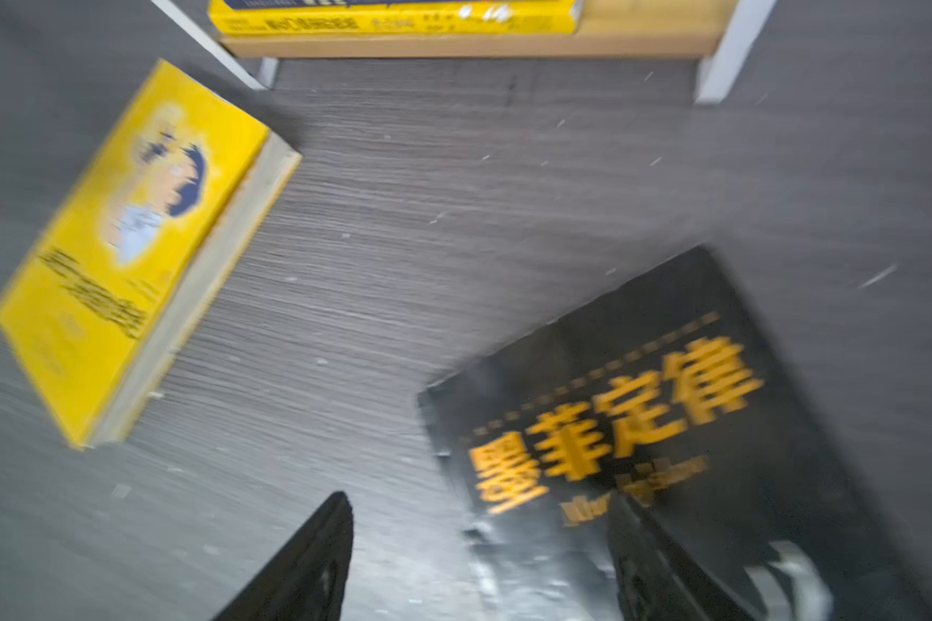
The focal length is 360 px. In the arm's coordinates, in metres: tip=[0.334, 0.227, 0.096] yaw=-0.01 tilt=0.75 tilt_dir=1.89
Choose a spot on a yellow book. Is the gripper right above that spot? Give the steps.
Yellow book: pixel (115, 283)
Spot straight below the gripper: (518, 464)
Offset right in the image ~ -0.257 m
Offset up in the image ~ 0.093 m
Image right, in the arm's axes = (cos(yaw), sin(yaw)) = (cos(-0.01), sin(-0.01)) = (1.000, -0.010)
Image up, in the arm's axes = (-sin(yaw), cos(yaw)) = (0.010, 1.000)
Move = offset right * image right + offset up * image up = -0.257 * (1.000, -0.010) + 0.093 * (0.010, 1.000) = (-0.256, 0.096) m
Target = tip + move = (0.334, 0.227) + (-0.256, 0.096) = (0.078, 0.323) m
Distance to move = sqrt((-0.256)**2 + 0.096**2) = 0.273 m
Lined up (within 0.02 m)? 0.273 >= 0.02, so no
